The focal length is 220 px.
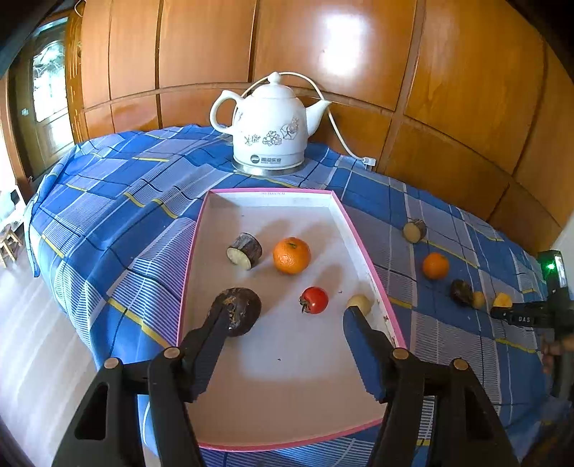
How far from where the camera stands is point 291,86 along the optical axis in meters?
0.444

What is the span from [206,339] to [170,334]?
0.116 meters

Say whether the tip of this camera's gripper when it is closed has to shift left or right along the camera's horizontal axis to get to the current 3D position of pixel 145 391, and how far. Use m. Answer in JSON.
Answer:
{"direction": "left", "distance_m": 0.053}

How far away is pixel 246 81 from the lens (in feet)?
1.514

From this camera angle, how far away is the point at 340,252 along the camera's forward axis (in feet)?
0.898

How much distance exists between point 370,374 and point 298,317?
5.37 inches

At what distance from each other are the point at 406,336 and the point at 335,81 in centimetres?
53.3

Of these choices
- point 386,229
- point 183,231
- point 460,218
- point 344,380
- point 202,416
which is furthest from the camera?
point 460,218

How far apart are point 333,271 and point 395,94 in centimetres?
45.0

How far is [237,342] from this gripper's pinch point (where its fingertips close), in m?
0.082

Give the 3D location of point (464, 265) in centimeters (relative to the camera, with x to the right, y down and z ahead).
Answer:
(32.4, 2.8, 30.2)

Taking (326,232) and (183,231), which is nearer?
(183,231)

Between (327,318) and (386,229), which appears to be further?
(386,229)

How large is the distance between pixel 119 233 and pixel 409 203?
1.712 feet

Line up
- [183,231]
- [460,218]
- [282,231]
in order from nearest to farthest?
1. [183,231]
2. [282,231]
3. [460,218]

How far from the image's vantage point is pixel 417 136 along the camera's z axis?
415 mm

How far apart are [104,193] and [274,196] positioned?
366 mm

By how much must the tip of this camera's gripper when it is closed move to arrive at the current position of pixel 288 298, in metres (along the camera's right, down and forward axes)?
(0.003, 0.014, 0.090)

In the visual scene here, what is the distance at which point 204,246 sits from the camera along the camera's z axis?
0.820 ft

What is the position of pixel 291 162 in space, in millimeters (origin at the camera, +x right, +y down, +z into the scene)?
(11, -170, 402)

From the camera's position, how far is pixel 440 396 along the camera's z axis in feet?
0.178

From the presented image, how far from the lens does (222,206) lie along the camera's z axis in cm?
31.2

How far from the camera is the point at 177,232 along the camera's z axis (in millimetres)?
257

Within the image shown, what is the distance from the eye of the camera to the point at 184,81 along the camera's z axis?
0.495m

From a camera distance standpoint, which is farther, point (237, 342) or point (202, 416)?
point (237, 342)

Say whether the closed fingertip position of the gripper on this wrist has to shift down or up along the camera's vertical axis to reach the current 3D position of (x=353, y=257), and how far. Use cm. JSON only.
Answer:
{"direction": "up", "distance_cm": 2.6}

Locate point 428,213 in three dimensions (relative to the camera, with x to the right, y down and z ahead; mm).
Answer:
(310, -78, 399)
